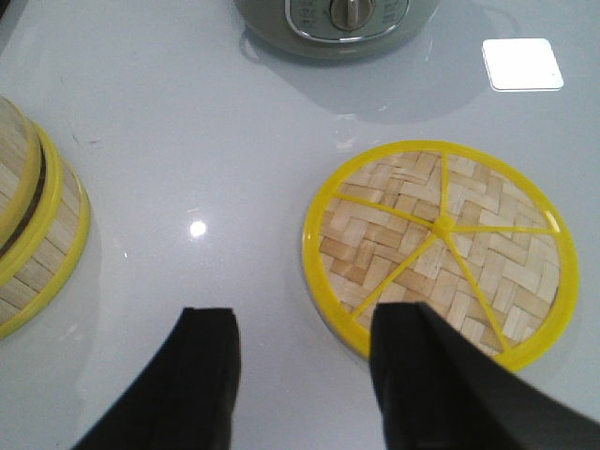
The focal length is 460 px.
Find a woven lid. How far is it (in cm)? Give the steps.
Location: (432, 222)
Endpoints: (304, 240), (576, 264)
Size in the image = √((576 - 304)² + (264 - 240)²) = 273 px
True size ≈ 21.8 cm
Depth = focal length × true size / size in the image = 460 × 21.8 / 273 = 36.7 cm
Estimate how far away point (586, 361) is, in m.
0.353
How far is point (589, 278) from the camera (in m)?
0.387
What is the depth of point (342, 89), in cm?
50.7
